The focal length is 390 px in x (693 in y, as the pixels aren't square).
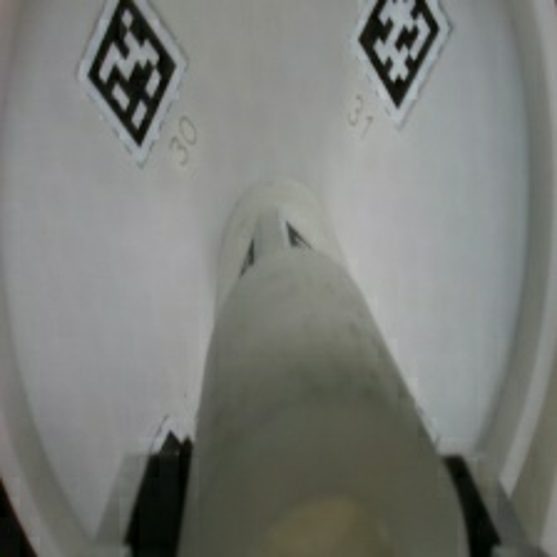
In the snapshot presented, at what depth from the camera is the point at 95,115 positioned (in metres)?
0.128

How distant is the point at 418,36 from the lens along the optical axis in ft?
0.440

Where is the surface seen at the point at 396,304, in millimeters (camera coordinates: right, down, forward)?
(43, 7, 150)

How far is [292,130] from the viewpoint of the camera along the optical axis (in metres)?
0.135

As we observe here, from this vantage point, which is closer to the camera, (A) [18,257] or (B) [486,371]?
(A) [18,257]

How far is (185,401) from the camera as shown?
0.484 feet

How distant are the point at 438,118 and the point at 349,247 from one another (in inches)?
1.58

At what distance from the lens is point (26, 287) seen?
0.134 meters

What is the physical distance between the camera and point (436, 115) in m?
0.139

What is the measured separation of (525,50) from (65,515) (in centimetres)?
18.5

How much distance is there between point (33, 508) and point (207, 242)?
0.078 metres

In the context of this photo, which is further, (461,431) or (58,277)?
(461,431)

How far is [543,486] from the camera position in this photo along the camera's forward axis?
0.151m

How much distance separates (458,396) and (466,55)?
7.4cm

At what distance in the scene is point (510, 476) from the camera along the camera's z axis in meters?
0.154

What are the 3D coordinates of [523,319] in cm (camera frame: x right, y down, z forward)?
(9.2, 1.0, 15.0)

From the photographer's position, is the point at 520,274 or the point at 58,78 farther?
the point at 520,274

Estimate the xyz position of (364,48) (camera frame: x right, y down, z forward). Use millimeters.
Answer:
(28, -43, 133)

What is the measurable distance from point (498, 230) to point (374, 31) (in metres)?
0.064

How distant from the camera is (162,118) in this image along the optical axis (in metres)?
0.130

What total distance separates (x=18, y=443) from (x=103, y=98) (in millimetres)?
72
